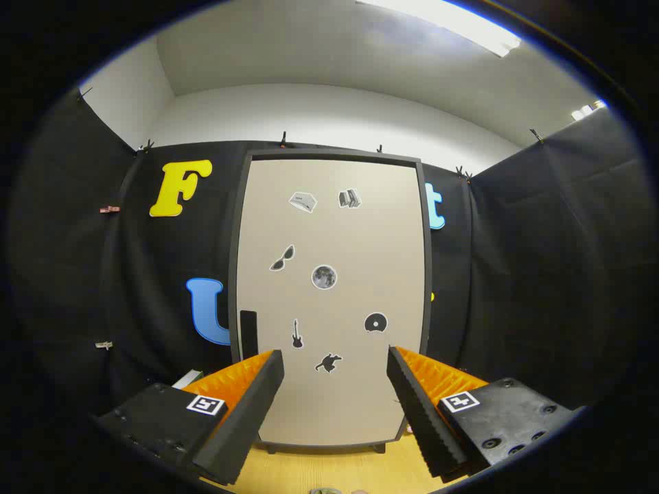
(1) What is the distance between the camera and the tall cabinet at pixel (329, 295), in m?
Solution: 0.376 meters.
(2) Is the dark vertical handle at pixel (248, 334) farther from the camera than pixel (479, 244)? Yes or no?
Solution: No.
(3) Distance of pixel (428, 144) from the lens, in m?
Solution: 1.296 meters.
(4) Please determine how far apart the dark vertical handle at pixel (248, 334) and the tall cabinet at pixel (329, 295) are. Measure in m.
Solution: 0.167 meters.
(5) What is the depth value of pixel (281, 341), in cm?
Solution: 35.5 centimeters.
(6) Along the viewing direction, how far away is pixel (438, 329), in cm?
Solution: 98.4 centimeters.
